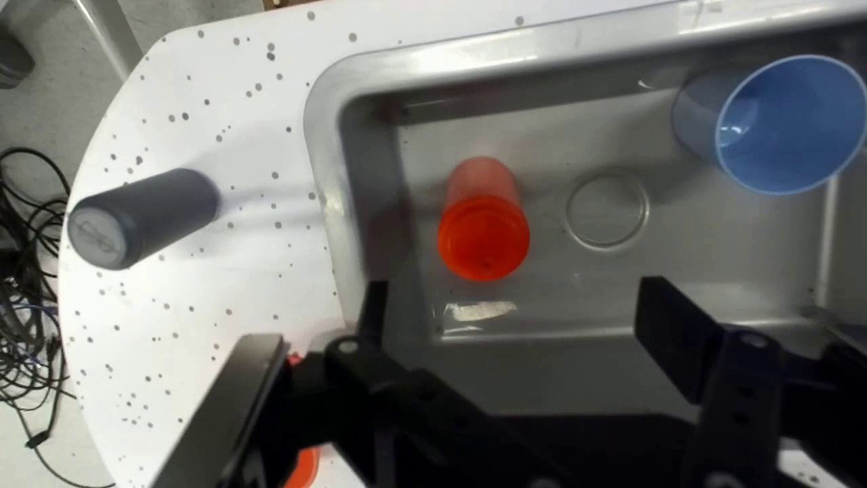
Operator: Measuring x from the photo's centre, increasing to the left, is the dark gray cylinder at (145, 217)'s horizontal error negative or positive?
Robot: Positive.
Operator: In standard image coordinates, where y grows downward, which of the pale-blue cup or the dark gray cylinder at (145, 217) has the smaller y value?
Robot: The pale-blue cup.
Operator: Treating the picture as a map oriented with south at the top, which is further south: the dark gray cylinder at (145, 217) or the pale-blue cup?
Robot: The pale-blue cup.
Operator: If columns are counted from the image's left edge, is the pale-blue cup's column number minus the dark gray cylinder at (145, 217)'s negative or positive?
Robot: Positive.
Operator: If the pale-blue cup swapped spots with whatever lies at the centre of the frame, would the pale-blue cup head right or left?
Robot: Left.
